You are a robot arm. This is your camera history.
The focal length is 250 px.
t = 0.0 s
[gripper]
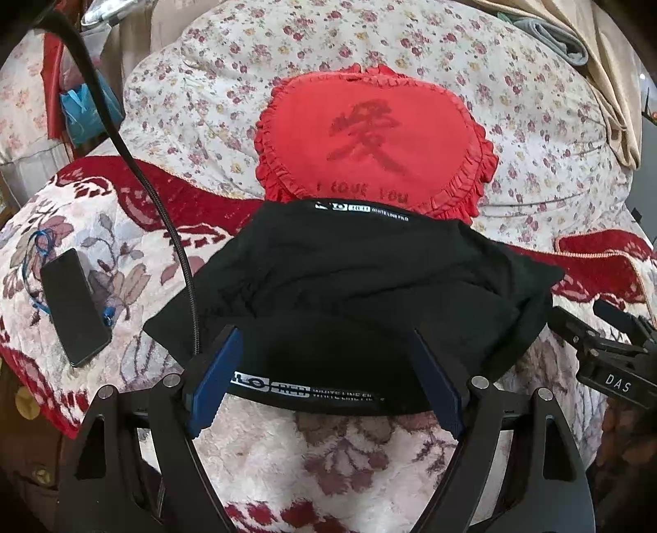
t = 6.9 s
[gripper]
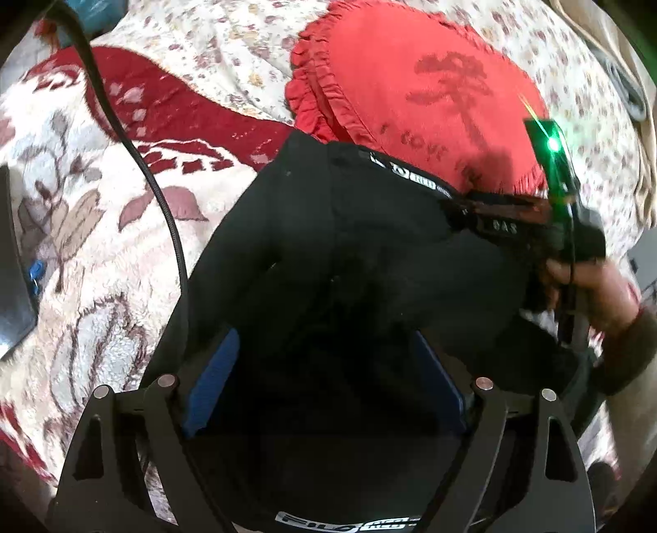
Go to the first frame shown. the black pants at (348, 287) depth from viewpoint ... 24.5 centimetres
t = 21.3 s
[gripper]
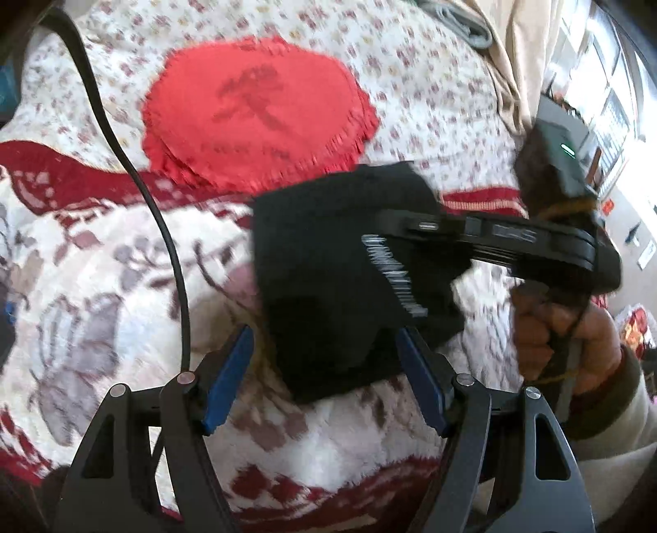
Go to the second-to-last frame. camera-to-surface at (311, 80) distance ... 23.7 centimetres
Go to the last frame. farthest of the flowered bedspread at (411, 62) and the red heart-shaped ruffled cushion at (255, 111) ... The flowered bedspread
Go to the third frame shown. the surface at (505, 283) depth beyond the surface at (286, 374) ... 17.9 centimetres
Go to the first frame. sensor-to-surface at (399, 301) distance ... 24.5 centimetres
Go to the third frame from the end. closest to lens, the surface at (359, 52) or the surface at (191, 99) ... The surface at (359, 52)
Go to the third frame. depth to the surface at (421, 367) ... 8.4 centimetres
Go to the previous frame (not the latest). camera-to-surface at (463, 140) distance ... 22.0 centimetres
